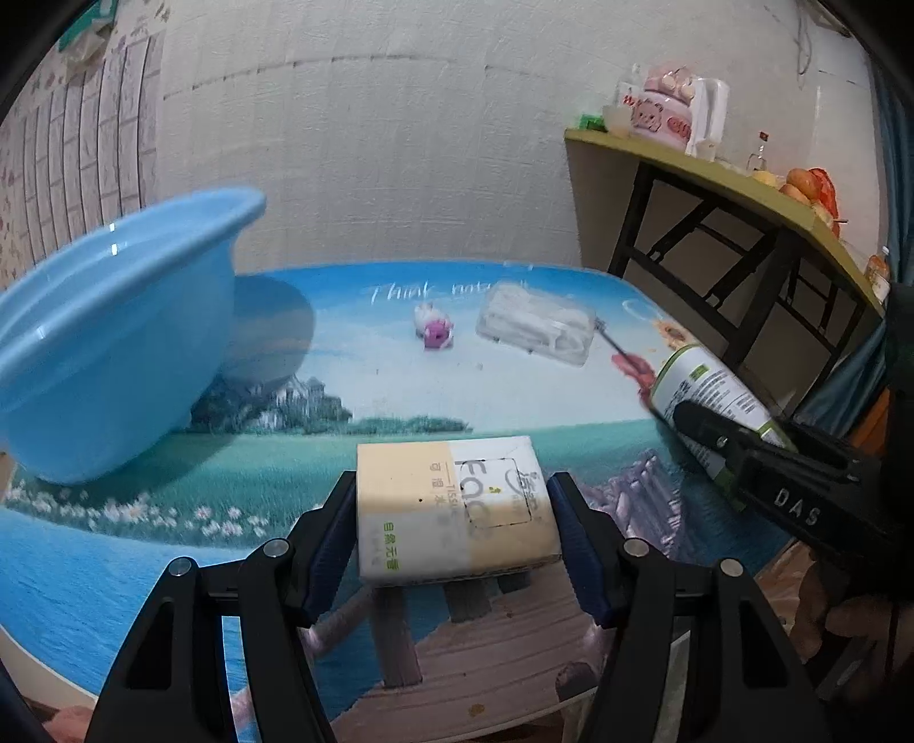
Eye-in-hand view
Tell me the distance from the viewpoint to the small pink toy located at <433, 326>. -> approximately 21.6cm
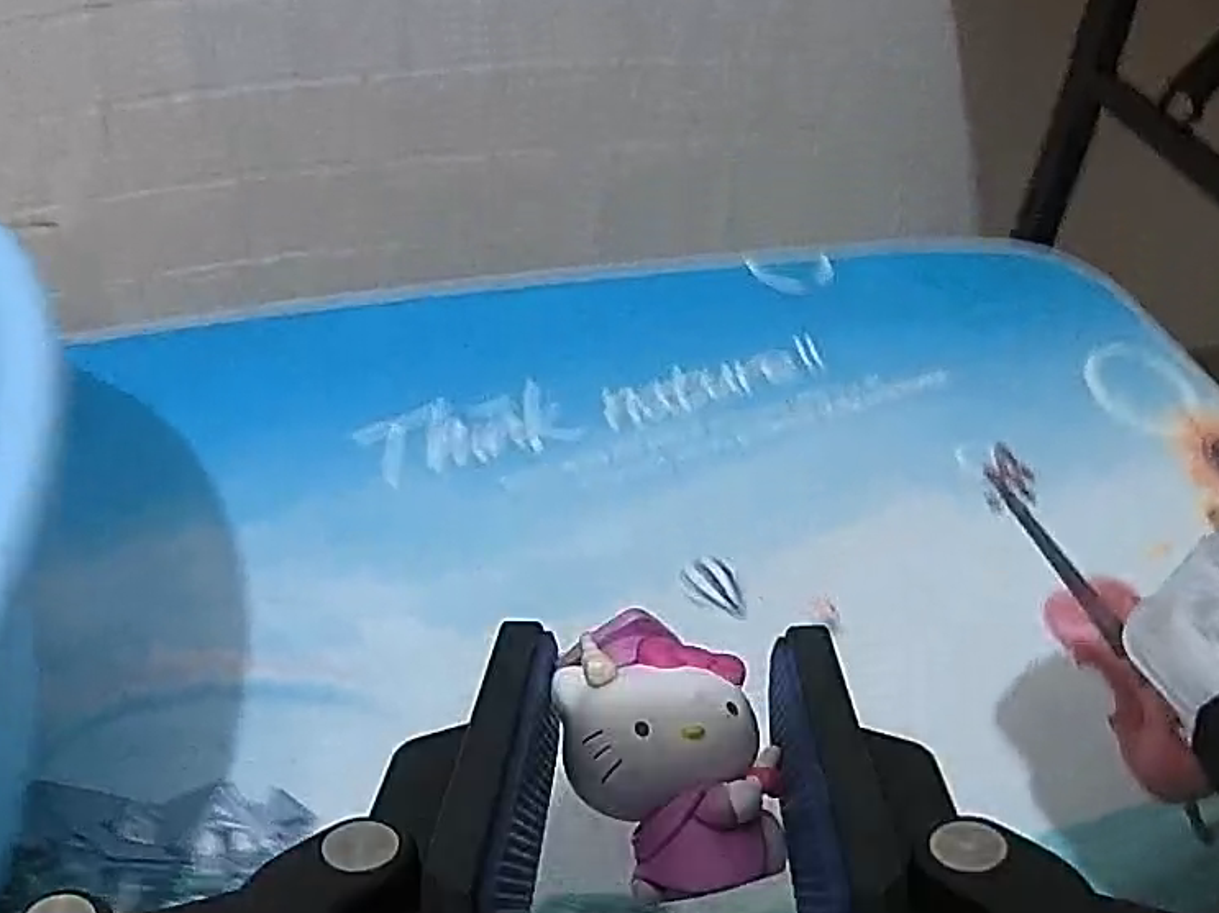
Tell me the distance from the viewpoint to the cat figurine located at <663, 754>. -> approximately 10.8cm
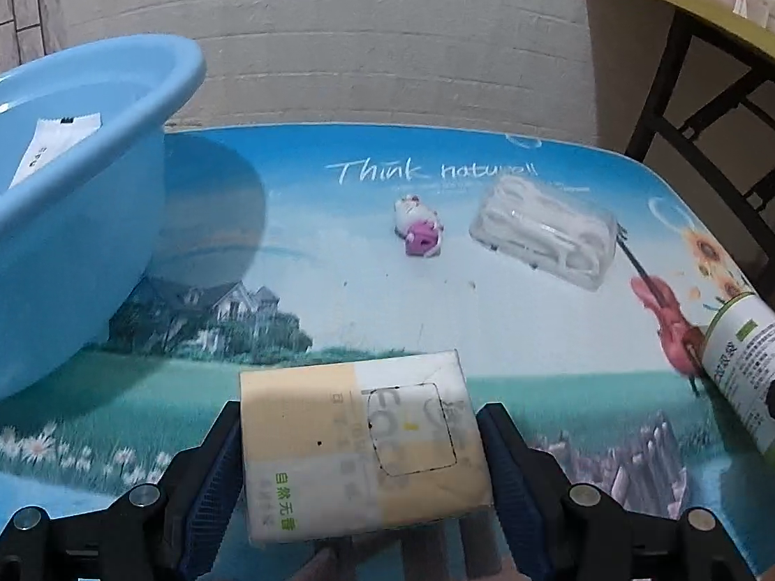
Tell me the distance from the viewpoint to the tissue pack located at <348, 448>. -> approximately 10.1cm
